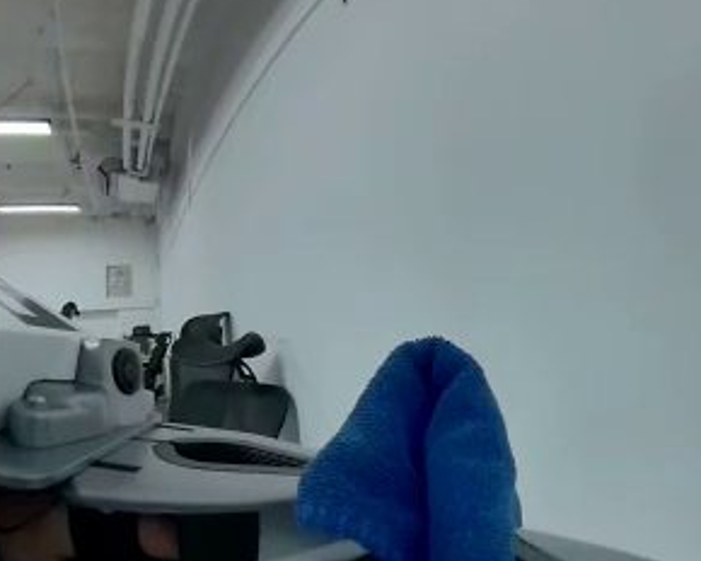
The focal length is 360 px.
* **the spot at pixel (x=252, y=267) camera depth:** 139.1 cm.
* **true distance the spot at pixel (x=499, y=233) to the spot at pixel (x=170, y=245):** 366.6 cm.
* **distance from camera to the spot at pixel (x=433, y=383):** 9.7 cm.
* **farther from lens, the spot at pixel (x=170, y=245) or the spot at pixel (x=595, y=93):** The spot at pixel (x=170, y=245).
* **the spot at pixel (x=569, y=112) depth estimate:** 38.4 cm.
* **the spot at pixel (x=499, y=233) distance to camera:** 47.3 cm.
